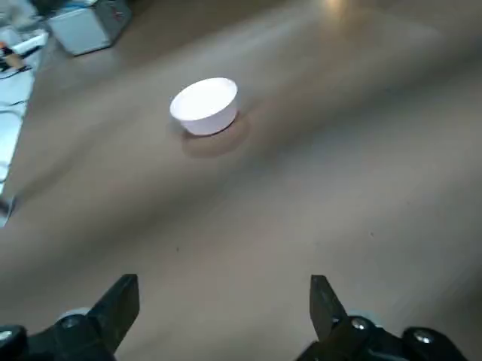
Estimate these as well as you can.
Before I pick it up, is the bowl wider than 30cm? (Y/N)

N

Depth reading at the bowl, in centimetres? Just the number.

50.8

